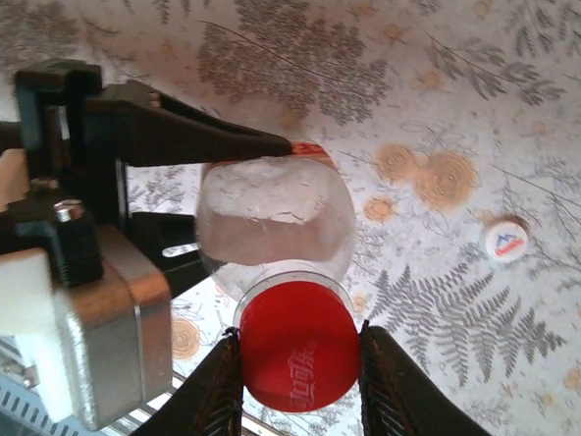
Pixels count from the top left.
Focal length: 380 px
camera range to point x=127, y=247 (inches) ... 4.1
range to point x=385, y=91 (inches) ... 11.7
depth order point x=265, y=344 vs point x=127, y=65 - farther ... point x=127, y=65
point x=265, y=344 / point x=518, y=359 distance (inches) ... 12.0
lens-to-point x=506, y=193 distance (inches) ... 11.6
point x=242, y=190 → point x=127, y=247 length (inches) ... 2.3
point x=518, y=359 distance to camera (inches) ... 12.1
